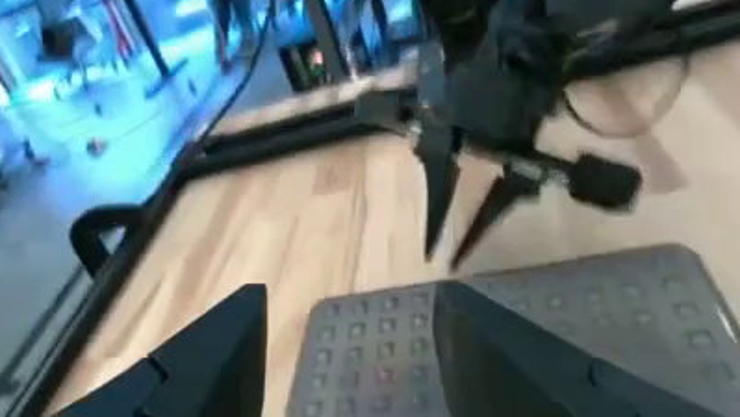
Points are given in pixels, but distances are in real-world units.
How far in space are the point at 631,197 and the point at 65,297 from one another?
2.309 meters

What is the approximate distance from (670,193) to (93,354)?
460mm

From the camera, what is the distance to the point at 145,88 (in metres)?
4.141

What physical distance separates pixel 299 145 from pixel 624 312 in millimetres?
466

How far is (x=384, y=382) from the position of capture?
11.44 inches

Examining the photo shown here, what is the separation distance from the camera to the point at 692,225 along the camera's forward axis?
16.33 inches

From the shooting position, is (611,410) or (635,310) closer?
(611,410)

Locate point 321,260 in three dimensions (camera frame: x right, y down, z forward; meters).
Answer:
(-0.042, 0.043, 0.500)

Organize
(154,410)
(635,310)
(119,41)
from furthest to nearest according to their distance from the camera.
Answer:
1. (119,41)
2. (635,310)
3. (154,410)

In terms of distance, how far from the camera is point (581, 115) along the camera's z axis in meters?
0.572

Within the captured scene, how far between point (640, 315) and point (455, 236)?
0.665 feet

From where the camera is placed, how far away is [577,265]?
0.322 m

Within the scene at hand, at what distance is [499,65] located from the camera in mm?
343

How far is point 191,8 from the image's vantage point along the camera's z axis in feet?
13.248

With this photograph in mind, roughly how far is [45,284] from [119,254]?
2094mm

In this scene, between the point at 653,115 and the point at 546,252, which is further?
the point at 653,115

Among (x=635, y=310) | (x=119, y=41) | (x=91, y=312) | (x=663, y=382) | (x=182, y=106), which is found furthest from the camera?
(x=119, y=41)

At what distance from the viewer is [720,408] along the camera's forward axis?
239 mm

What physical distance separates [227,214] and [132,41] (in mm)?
4085

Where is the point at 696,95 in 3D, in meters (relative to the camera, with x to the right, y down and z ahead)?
(0.276, -0.097, 0.546)

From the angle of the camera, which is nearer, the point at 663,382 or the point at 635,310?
the point at 663,382

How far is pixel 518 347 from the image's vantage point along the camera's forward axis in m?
0.081

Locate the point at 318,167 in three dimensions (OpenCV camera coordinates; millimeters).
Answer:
(-58, -44, 647)
